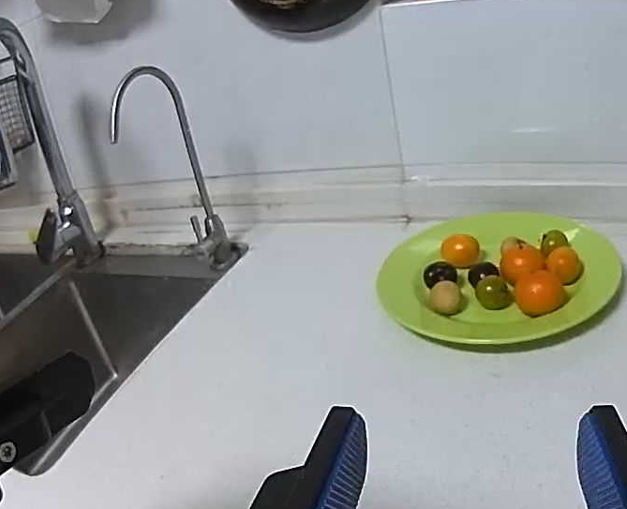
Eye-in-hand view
> Depth check: is pixel (436, 4) in front of pixel (197, 4) from the camera's point of view? Return JSON.
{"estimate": true}
> Estimate the distance between the camera and pixel (366, 362). (in centimetres) Return JSON.
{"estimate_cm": 45.3}
> Measure pixel (436, 4) to pixel (218, 56), straight line. (in centimetres) Return JSON.
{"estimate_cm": 27.9}
> Tell me how far into the scene pixel (417, 410) sits, measured from the camera. (in centimetres) Return JSON.
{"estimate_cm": 38.8}
> depth from camera for pixel (595, 36)
(in centimetres) Return JSON.
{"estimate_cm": 48.1}
